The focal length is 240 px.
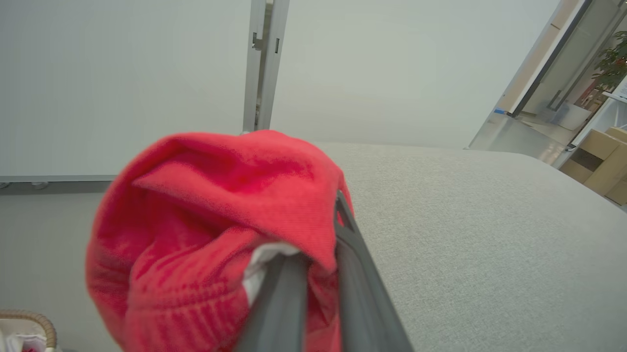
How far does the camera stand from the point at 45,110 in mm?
531

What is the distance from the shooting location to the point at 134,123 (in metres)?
0.615

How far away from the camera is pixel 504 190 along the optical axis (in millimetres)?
522

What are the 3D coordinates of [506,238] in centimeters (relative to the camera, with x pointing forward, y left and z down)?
(37.7, -31.0, 10.2)

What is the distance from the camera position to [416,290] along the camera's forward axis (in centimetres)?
26.4

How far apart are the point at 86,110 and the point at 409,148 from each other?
0.796 metres

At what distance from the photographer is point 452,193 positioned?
1.481 ft

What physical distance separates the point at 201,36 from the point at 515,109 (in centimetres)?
416.1

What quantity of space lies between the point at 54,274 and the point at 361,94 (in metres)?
0.907

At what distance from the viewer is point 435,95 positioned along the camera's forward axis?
2.851ft

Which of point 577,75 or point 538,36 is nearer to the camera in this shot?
point 538,36

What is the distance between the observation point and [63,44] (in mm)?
474

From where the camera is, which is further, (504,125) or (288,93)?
(504,125)

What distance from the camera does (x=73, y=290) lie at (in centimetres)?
47.7

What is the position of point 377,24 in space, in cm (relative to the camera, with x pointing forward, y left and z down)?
(66.1, -18.1, -41.8)

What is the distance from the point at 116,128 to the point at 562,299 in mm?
940

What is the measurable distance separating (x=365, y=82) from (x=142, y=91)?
0.614 meters

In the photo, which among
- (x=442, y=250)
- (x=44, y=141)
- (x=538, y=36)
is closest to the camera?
(x=442, y=250)

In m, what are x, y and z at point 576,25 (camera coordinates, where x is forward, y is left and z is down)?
(2.640, -3.139, -1.784)

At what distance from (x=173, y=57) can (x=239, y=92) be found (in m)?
0.169

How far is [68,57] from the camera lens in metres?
0.490

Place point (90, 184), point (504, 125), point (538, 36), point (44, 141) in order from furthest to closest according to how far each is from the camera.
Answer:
point (504, 125), point (538, 36), point (90, 184), point (44, 141)

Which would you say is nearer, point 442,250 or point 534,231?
point 442,250
